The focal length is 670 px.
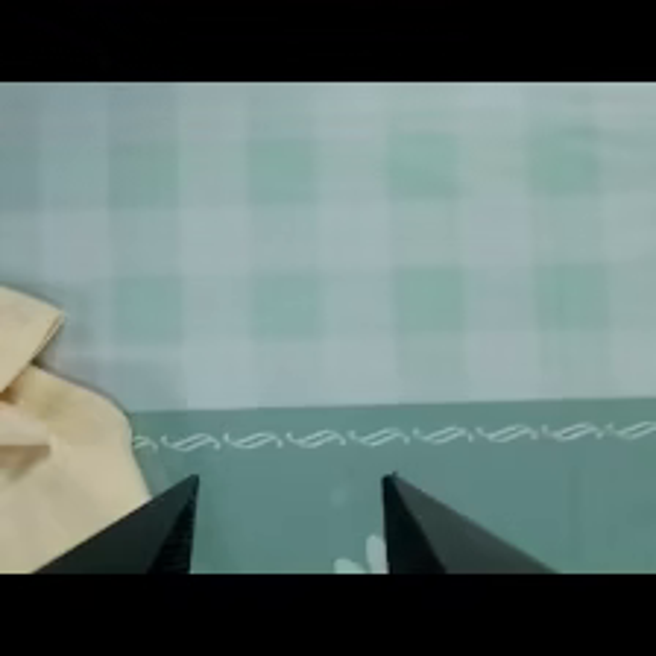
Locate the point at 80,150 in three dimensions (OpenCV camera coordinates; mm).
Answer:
(-120, -126, 396)

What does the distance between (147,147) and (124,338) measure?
11.3 centimetres

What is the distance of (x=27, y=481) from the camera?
0.387 meters

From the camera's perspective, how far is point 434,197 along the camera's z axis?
1.280 ft

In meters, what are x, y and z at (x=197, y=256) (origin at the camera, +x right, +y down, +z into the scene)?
(-0.051, -0.064, 0.392)

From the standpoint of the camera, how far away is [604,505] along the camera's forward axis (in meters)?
0.377

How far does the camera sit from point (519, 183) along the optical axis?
389 mm

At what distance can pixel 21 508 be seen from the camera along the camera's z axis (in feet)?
1.267

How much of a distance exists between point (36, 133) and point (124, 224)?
0.075 metres

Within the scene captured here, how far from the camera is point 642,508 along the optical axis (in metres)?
0.377

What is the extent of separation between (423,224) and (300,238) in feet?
0.236

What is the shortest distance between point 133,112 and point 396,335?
8.01 inches

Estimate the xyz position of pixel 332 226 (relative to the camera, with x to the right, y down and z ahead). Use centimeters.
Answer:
(2.8, -8.0, 39.0)

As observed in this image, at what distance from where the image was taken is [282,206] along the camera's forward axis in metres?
0.391

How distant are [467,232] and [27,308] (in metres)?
0.258

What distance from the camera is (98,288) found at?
0.392 m

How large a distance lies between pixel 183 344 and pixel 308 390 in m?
0.078

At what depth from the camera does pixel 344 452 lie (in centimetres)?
38.4
